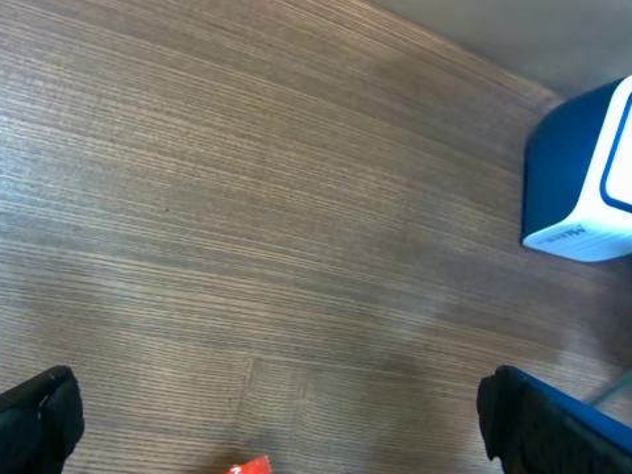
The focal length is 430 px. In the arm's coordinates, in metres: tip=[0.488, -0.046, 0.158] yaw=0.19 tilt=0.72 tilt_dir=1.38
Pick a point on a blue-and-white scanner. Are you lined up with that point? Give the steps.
Blue-and-white scanner: at (608, 166)
Spot straight below the gripper: (194, 350)
Error right in the picture ≈ 0.264 m
Error up in the picture ≈ 0.123 m
Picture right, in the arm's axes = (cos(yaw), sin(yaw)) = (cos(0.19), sin(0.19)) = (0.982, 0.189)
Picture up, in the arm's axes = (-sin(yaw), cos(yaw)) = (-0.189, 0.982)
Move = error right · picture right + error up · picture up = 0.264 · (0.982, 0.189) + 0.123 · (-0.189, 0.982) = (0.236, 0.171) m
New position = tip + move = (0.488, -0.046) + (0.236, 0.171) = (0.724, 0.125) m
Distance to move = √(0.236² + 0.171²) = 0.291 m
Lined up (within 0.02 m)? 0.291 ≥ 0.02, so no
